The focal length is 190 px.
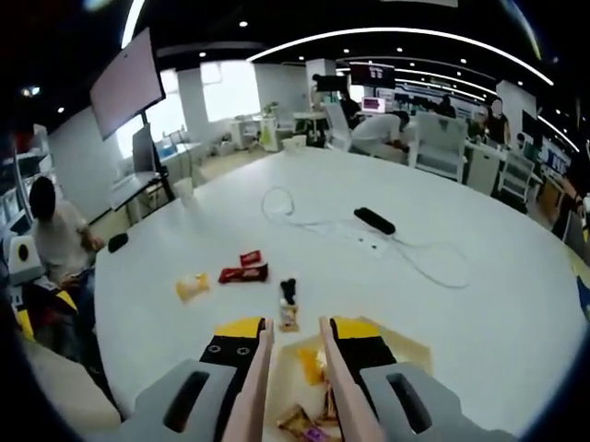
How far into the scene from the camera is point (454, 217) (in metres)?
0.431

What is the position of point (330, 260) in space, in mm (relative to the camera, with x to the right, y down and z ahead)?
(62, 61, 365)

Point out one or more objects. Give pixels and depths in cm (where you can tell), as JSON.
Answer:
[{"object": "tray", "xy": [404, 341], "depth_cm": 19.5}, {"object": "red wrappers", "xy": [243, 271], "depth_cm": 34.3}, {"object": "black remote", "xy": [374, 220], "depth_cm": 42.9}, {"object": "white cable", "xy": [300, 224]}, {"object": "yellow packet", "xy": [192, 286], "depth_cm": 31.6}, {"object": "bar", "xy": [288, 307], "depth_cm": 28.9}]

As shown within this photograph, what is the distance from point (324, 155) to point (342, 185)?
1.200 feet

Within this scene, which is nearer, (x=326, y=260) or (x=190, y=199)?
(x=326, y=260)

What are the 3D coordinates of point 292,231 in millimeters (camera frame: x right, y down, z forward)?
(-12, 8, 447)

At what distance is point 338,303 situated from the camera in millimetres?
289

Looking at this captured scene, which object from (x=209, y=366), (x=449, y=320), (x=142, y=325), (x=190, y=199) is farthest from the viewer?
(x=190, y=199)

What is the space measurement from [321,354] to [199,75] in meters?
5.588

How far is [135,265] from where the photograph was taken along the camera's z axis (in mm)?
387

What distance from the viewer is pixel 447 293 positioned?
261 millimetres

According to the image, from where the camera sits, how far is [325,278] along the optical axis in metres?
0.332

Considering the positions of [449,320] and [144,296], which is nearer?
[449,320]

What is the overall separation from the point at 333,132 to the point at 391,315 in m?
1.909

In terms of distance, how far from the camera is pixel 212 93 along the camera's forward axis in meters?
3.742

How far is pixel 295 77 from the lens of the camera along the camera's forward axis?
503.2 cm

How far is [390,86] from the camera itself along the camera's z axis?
6.086 feet

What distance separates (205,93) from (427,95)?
5979mm
